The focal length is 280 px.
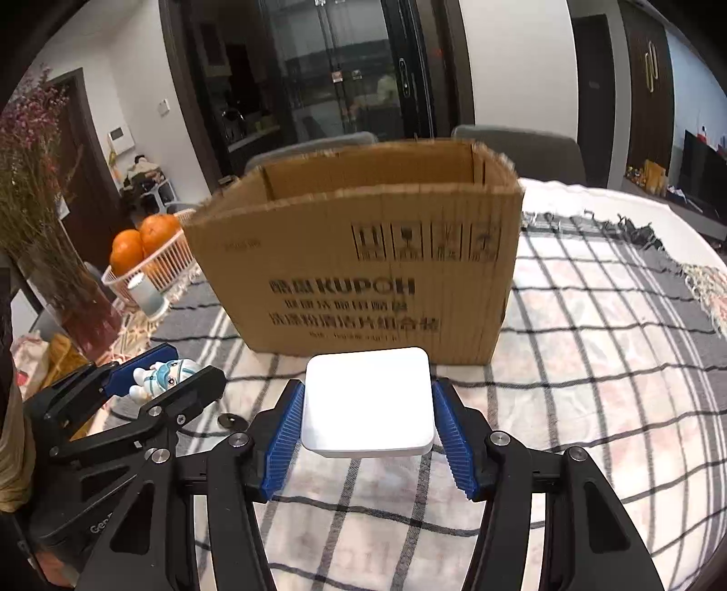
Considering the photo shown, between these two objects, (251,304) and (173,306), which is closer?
(251,304)

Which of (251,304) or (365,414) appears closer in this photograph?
(365,414)

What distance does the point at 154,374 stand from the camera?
12.5cm

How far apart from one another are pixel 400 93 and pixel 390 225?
4.646 ft

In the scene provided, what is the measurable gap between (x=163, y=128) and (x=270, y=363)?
1.90 m

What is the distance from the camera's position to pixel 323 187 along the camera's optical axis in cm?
27.9

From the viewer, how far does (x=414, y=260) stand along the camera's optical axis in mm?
158

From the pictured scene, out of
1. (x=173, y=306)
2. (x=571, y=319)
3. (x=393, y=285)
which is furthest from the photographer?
(x=173, y=306)

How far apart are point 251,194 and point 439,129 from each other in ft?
4.58

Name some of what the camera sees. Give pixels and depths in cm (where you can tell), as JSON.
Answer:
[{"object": "white square charger block", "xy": [368, 402], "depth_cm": 10.9}, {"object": "coin-like disc", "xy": [231, 420]}]

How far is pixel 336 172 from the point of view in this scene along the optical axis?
26.5 cm

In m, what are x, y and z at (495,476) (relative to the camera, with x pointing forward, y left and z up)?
(0.065, -0.037, -0.047)

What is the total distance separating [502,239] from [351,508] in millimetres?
196

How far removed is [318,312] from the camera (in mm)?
208

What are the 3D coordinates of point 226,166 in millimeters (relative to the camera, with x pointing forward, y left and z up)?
(1496, 928, 969)

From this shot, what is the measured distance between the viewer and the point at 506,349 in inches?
9.07

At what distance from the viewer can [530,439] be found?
6.66 inches

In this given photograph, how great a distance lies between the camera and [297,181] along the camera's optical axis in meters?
0.28
